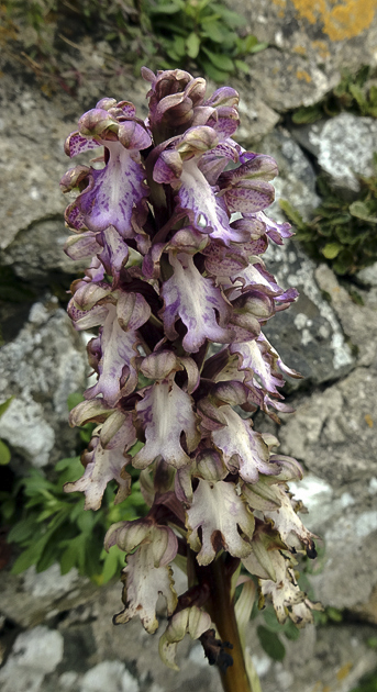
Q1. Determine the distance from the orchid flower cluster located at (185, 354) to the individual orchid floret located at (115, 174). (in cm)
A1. 6 cm

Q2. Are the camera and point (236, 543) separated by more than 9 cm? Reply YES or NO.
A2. YES

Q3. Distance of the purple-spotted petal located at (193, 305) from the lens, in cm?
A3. 19 cm

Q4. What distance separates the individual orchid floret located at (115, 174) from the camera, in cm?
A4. 19 cm

